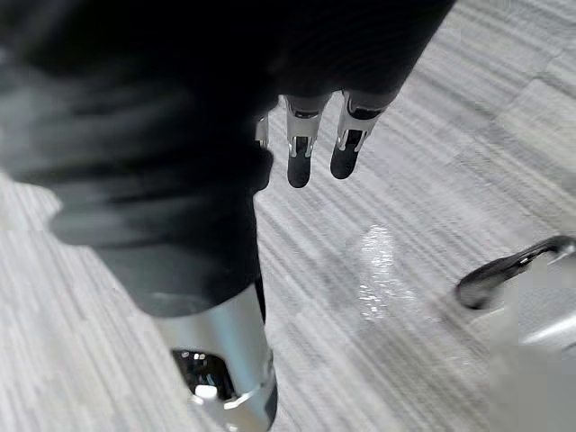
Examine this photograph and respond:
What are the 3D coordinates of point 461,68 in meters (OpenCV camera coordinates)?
(0.373, -0.323, 0.554)

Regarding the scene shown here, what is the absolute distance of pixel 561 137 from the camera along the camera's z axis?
0.47 meters

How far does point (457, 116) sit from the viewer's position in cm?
54.2

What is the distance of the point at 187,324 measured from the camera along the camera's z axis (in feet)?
0.25

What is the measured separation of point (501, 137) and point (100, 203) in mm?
660

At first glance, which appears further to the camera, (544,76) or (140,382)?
(140,382)

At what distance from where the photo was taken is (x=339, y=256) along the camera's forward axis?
0.59m

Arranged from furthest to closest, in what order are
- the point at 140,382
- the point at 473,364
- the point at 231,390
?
the point at 140,382
the point at 473,364
the point at 231,390

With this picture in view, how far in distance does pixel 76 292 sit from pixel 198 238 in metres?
1.11

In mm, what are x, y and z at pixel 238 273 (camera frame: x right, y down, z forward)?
(-11, 13, 74)

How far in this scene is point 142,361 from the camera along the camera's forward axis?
0.75 metres

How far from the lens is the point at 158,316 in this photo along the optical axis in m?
0.07

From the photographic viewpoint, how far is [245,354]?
0.09m

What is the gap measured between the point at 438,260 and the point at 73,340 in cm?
110.7

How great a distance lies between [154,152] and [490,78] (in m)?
0.71

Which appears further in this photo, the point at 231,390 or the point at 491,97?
the point at 491,97

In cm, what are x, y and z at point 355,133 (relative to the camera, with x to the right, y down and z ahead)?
(3.9, -4.8, 14.1)

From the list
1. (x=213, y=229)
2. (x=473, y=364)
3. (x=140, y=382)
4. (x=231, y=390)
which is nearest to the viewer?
(x=213, y=229)

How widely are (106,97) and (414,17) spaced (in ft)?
0.19

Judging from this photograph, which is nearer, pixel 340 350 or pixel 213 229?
pixel 213 229

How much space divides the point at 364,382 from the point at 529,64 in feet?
2.26

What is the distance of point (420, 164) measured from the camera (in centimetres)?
55.4

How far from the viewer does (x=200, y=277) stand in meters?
0.07
